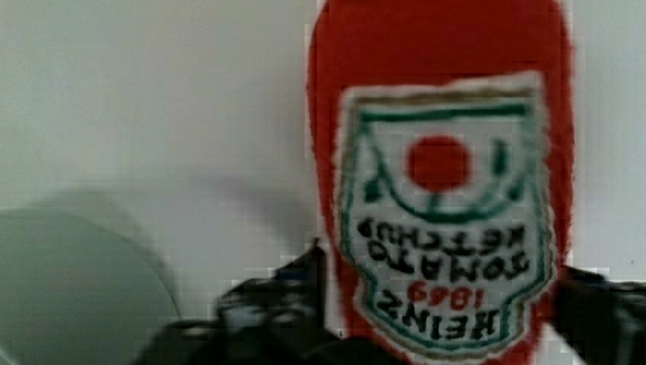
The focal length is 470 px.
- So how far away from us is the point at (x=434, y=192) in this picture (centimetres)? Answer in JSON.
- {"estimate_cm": 12.6}
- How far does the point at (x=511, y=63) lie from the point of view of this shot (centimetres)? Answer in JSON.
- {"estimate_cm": 12.2}
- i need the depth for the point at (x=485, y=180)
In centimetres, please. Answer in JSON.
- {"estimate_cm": 12.5}
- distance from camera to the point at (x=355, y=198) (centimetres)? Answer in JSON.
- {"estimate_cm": 13.1}
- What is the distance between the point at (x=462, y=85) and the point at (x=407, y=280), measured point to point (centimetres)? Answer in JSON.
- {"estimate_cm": 5.5}
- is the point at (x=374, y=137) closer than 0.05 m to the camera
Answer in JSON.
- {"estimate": false}
